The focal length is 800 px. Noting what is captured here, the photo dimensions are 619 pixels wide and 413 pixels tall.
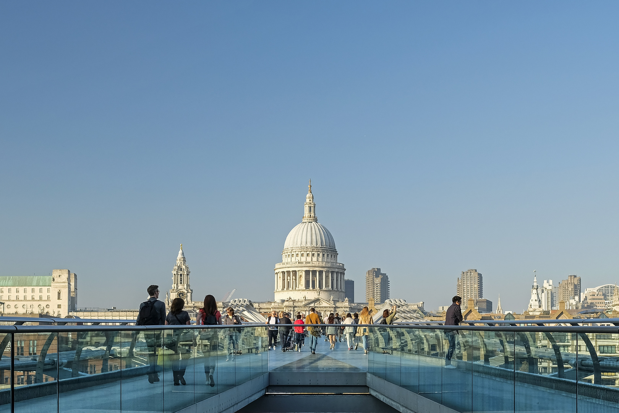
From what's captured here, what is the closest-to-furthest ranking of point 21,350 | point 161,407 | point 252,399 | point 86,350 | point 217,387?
point 21,350, point 86,350, point 161,407, point 217,387, point 252,399

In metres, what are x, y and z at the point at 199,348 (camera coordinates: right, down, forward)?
(-1.50, 1.93, 10.98)

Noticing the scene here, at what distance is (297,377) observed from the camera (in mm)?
16453

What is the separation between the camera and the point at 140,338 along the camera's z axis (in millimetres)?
8680

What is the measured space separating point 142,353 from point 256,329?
7010 mm

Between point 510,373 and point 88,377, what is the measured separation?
415 centimetres

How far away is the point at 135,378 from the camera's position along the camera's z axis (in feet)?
27.9

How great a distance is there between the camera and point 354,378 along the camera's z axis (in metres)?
16.4

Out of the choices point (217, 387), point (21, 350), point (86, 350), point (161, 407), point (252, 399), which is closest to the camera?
point (21, 350)

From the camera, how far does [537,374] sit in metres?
7.55

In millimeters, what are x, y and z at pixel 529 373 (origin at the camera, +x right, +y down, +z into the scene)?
(2112, 1606, 7730)

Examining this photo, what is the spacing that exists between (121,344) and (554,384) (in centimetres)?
423

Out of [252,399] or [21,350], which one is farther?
[252,399]

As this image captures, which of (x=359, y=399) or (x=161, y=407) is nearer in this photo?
(x=161, y=407)

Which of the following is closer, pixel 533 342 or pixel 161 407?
pixel 533 342

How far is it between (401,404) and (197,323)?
3.98 meters

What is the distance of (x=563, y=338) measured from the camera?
7000 mm

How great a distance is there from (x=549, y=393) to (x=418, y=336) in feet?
15.6

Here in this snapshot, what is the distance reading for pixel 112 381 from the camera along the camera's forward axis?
7.95 metres

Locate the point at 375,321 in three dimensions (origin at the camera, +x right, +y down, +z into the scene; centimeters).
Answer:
(653, 1138, 7975)

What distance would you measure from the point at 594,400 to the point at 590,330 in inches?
23.6

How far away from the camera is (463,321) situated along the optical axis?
48.6 feet

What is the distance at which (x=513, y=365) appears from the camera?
26.4 ft
